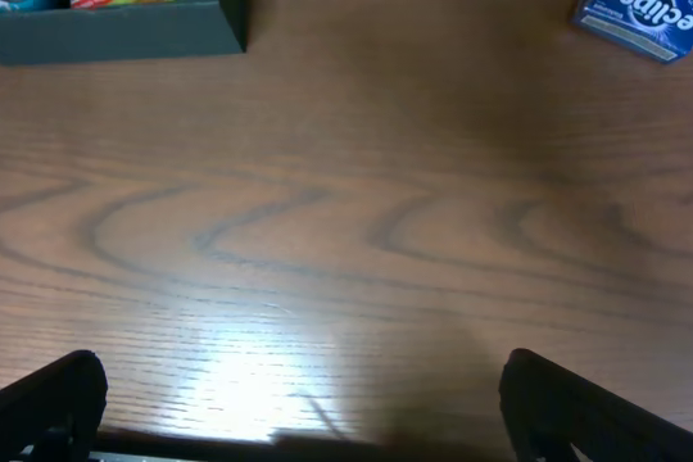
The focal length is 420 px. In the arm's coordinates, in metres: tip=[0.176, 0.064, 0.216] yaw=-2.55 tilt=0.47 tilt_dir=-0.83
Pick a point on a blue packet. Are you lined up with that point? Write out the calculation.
Blue packet: pixel (642, 23)
Where the gripper would land: (320, 285)
Error right in the picture ≈ 0.221 m
Error up in the picture ≈ 0.185 m
Picture right, in the arm's axes = (cos(yaw), sin(yaw)) = (cos(-2.55), sin(-2.55)) = (-0.830, -0.558)
Picture up, in the arm's axes = (-sin(yaw), cos(yaw)) = (0.558, -0.830)
Move = error right × picture right + error up × picture up = 0.221 × (-0.830, -0.558) + 0.185 × (0.558, -0.830) = (-0.080, -0.277) m
Goal = tip + move = (0.176, 0.064) + (-0.080, -0.277) = (0.096, -0.213) m
Length of the move = √((-0.080)² + (-0.277)²) = 0.288 m
Lined up (within 0.02 m)? 0.288 ≥ 0.02, so no
